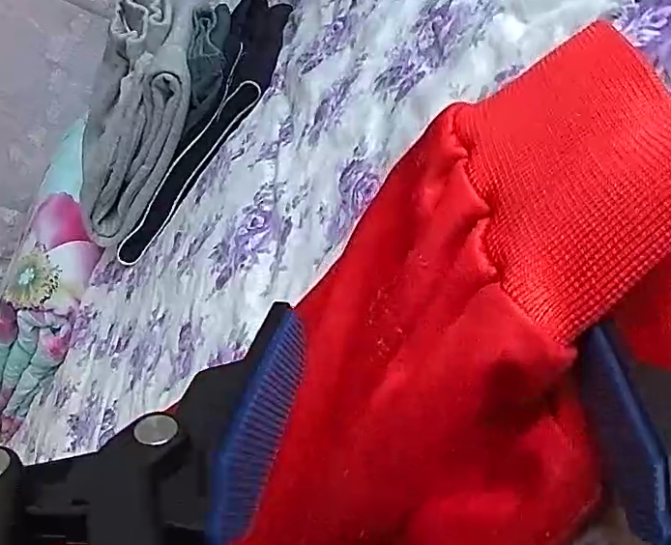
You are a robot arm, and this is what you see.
Checking: how far is pixel column 371, row 93 from my camera right now? No need to be exact. Use a full sentence. Pixel column 371, row 93 appears at a camera distance of 31 cm.
In this image, which is closer: pixel column 322, row 264 or pixel column 618, row 233? Use a full sentence. Between pixel column 322, row 264 and pixel column 618, row 233, the one more in the foreground is pixel column 618, row 233.
What's nearer the camera in this picture, pixel column 490, row 403 or pixel column 3, row 440? Use a full sentence. Comparing pixel column 490, row 403 with pixel column 3, row 440, the nearer to the camera is pixel column 490, row 403.
What is the distance between the camera and pixel column 482, row 325? No need to be exact. Use a full sentence. From the viewpoint of this photo, pixel column 482, row 325 is 11 cm away.
How far from the camera would you say pixel column 191, row 320 is? No need to be exact. Use a full sentence. The distance from the camera to pixel column 191, row 320 comes out to 37 cm.
